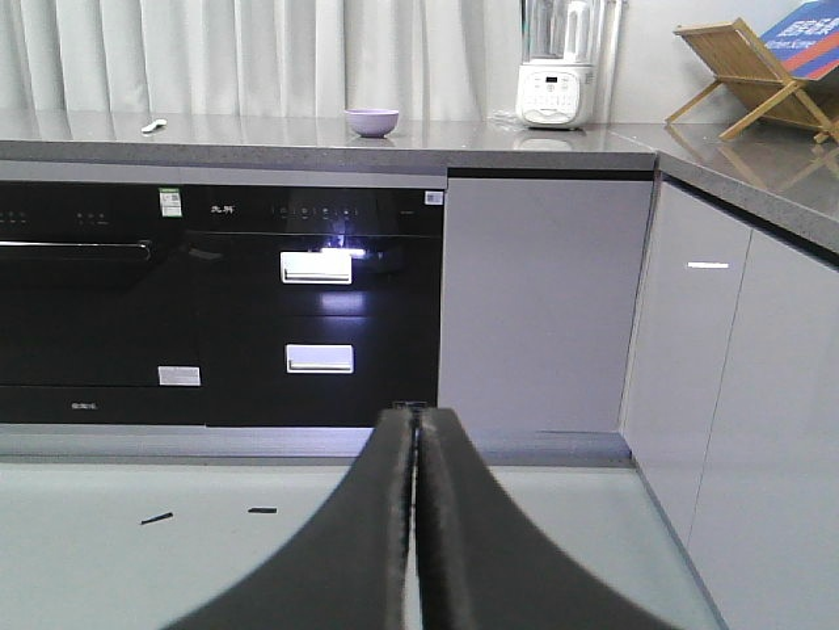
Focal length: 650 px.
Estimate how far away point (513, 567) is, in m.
0.07
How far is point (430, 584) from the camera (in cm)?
8.9
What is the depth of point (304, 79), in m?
1.96
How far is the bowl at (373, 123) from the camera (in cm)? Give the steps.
Physical span ≈ 10.7 cm
Edge pixels: (349, 123), (395, 123)
Span in pixels = 395 − 349 = 46 px
Distance = focal length × physical span / span in pixels = 650 × 10.7 / 46 = 151.2 cm
